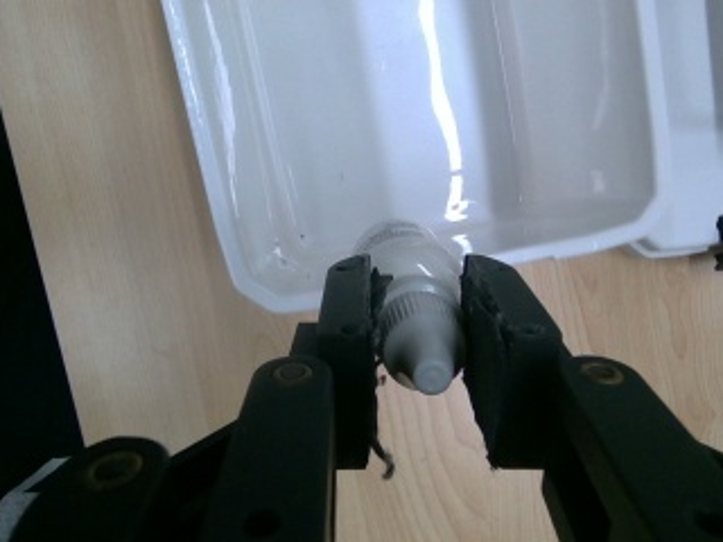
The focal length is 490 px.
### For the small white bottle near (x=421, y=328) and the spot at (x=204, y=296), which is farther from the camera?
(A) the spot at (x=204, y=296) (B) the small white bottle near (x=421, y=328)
A

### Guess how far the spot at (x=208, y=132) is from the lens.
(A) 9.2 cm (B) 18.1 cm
B

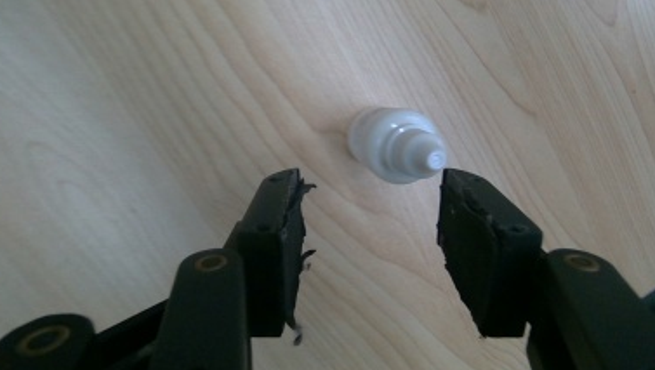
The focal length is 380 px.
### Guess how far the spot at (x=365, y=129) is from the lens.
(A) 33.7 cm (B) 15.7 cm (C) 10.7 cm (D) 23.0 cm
B

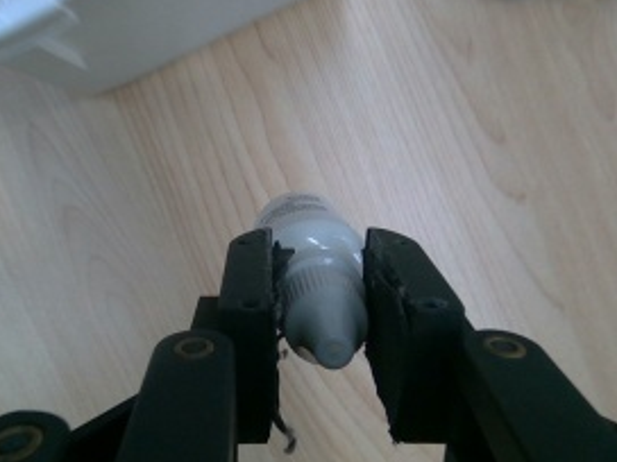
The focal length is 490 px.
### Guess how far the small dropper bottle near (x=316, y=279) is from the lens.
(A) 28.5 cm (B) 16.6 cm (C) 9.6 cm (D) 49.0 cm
C

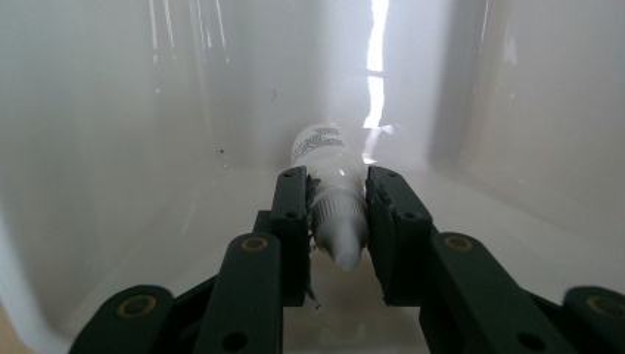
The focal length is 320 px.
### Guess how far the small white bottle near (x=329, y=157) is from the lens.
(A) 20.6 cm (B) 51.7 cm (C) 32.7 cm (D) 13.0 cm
D

